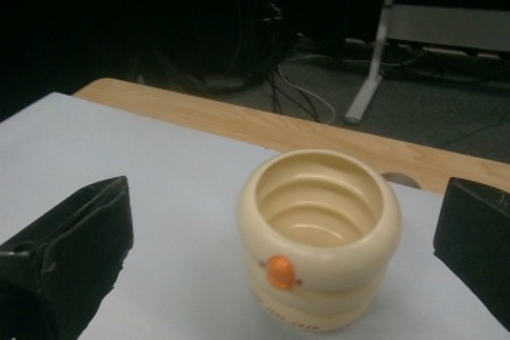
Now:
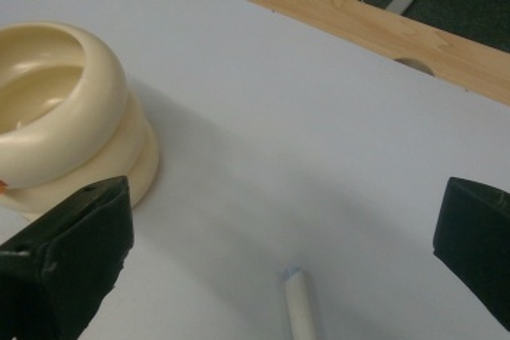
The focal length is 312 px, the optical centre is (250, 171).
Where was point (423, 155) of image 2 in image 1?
[435, 269]
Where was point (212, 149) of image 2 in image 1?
[235, 294]
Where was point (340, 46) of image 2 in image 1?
hidden
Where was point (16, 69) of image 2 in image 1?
hidden
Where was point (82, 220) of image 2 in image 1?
on the gripper
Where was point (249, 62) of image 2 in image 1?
hidden
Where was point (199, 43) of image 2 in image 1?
[205, 187]
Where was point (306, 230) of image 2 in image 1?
out of view
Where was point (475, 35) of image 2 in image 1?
[431, 119]
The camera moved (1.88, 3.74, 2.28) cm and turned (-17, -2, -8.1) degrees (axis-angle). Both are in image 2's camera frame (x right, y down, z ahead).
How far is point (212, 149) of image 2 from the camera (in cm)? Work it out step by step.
Match in image 1: (235, 294)
Lens distortion: small
With the camera's turn undone = (235, 294) rotated by (17, 2, 8.1) degrees = (237, 193)
Parallax in y = 193 − 149 = 44 px
Pixels from centre = 193 − 171 = 22 px
Depth = (focal length × move down − pixels from centre × move ahead) / parallax = (312 × 3.74 − 22 × 2.28) / 44 = (1166.88 − 50.16) / 44 = 1116.72 / 44 = 25.4 cm
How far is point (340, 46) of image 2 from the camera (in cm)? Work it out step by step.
Match in image 1: hidden, so can't triangulate
Depth by eye ≈ 30.0 cm
